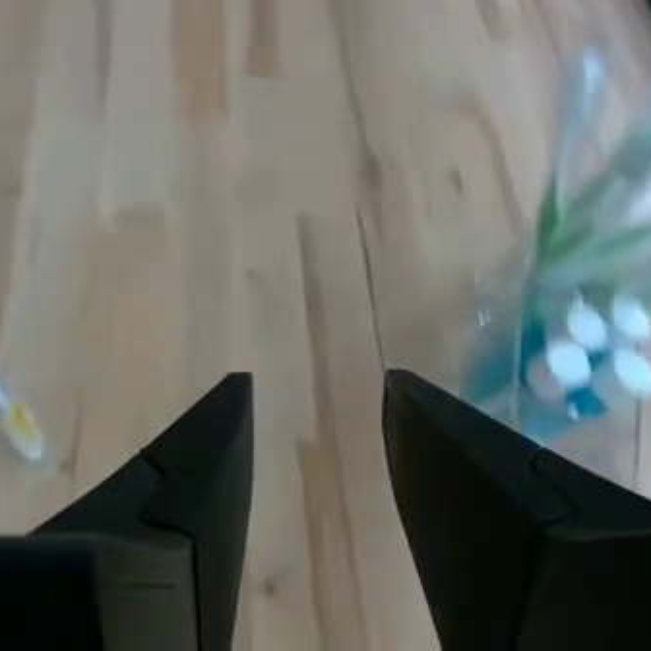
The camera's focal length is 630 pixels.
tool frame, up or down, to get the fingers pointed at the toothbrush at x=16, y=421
You'd move down.
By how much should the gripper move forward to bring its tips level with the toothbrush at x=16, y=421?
I'd say 7.3 in.
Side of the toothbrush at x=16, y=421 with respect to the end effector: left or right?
For the toothbrush at x=16, y=421, it's left.
